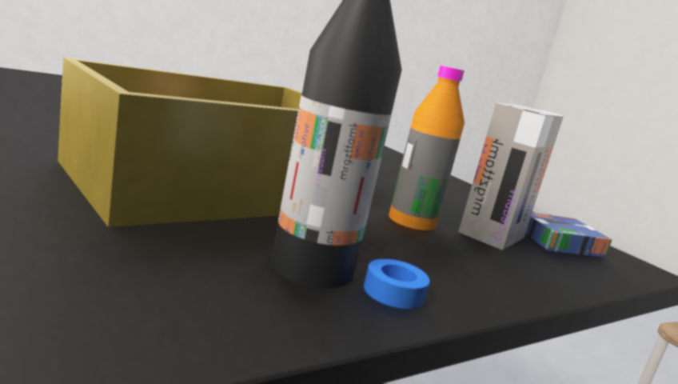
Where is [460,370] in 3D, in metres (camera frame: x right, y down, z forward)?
(0.434, 0.636, 1.798)

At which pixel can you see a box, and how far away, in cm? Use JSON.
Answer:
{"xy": [567, 235], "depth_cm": 64.8}

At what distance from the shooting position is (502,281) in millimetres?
520

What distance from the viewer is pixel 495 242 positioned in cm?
61.8

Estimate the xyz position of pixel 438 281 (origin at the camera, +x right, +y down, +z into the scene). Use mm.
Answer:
(96, 86, 487)

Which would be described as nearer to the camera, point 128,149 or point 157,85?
point 128,149

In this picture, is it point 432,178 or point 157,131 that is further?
point 432,178

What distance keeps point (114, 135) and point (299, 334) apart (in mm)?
234

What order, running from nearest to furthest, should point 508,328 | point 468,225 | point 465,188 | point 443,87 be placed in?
point 508,328
point 443,87
point 468,225
point 465,188

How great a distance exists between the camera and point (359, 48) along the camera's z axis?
0.372 meters

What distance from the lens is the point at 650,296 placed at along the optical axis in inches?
22.78

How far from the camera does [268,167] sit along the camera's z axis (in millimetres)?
539

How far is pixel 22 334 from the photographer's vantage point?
29.3cm

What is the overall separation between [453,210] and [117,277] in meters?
0.497

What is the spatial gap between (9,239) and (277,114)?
0.260 m

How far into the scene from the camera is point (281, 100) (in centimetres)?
74.6

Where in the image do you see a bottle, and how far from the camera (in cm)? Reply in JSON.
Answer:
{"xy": [429, 154], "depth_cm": 59.9}

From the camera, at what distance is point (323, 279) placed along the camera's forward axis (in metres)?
0.421

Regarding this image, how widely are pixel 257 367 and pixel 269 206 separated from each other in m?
0.268
